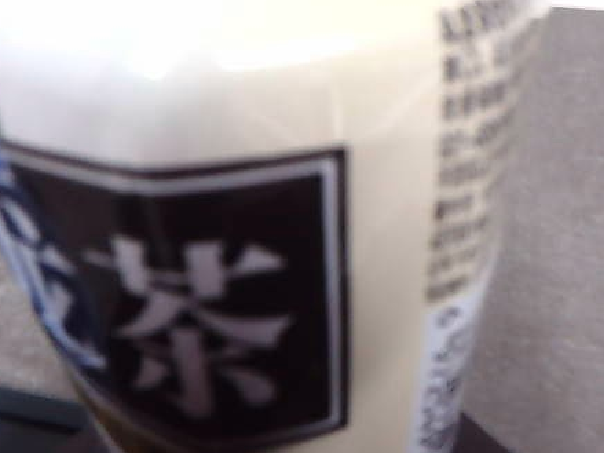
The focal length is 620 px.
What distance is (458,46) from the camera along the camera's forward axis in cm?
5.5

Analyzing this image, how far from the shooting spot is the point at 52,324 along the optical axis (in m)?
0.065

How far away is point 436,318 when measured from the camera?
0.065m

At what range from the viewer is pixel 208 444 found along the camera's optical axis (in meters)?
0.065

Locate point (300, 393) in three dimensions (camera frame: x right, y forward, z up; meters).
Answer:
(0.000, 0.062, -0.017)

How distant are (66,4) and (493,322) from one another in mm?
265

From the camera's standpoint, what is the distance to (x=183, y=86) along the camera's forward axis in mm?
51

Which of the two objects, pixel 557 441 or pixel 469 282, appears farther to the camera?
pixel 557 441

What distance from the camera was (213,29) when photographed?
0.052 metres

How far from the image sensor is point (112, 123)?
0.169ft

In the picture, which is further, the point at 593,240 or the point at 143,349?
the point at 593,240

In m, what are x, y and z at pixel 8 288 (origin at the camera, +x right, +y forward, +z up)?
(-0.143, 0.299, -0.030)

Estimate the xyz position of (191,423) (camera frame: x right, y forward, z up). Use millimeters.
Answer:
(-12, 65, -21)

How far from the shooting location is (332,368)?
2.44 inches

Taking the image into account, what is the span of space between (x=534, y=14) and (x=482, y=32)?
1.0 cm

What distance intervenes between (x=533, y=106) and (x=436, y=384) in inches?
15.56

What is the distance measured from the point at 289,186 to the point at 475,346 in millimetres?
242

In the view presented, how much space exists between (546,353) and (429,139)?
0.246 meters

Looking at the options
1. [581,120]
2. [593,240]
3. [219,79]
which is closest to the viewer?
[219,79]

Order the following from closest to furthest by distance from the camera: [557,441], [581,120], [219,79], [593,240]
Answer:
1. [219,79]
2. [557,441]
3. [593,240]
4. [581,120]

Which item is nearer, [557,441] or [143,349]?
[143,349]

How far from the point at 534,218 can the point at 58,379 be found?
0.252 metres

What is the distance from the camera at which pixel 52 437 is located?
0.782 ft
